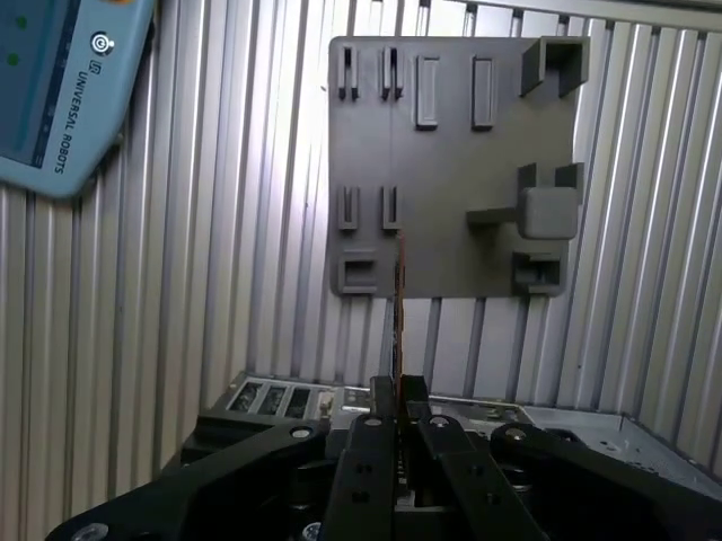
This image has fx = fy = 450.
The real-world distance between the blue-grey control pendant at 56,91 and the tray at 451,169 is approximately 31.2 centimeters.
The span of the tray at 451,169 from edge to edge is 19.9 centimeters.
